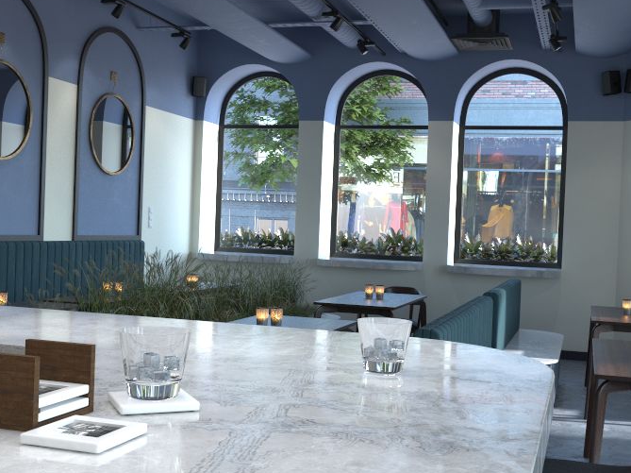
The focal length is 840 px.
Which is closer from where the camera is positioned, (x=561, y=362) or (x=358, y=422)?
(x=358, y=422)

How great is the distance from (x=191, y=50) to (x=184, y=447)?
9977 mm

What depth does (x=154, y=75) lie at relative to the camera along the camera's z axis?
9.73 meters

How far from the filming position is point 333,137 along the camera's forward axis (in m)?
10.7

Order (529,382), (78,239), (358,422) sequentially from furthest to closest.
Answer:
1. (78,239)
2. (529,382)
3. (358,422)

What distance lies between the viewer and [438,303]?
980cm

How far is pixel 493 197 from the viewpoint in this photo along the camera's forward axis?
1009 cm

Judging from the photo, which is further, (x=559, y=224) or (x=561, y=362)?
(x=559, y=224)

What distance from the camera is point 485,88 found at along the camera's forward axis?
1012 cm

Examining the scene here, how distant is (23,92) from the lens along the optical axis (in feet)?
24.7

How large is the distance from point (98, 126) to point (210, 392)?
7662 mm

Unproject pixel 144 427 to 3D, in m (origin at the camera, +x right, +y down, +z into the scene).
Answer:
(-0.23, 0.25, 1.12)

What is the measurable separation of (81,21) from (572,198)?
556cm

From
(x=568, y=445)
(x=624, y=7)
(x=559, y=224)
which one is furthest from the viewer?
(x=559, y=224)

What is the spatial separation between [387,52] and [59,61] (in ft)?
12.7

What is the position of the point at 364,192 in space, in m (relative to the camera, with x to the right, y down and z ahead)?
(0.62, -0.56, 10.59)

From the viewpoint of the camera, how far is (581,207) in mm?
9294

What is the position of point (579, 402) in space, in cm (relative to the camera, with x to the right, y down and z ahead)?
(221, 139, 693)

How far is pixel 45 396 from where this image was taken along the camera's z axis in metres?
1.14

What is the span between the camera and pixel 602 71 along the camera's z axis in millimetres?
9231

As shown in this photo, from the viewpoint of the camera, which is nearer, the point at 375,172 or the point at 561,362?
the point at 561,362

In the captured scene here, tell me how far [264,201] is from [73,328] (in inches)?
349

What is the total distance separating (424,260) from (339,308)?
9.83ft
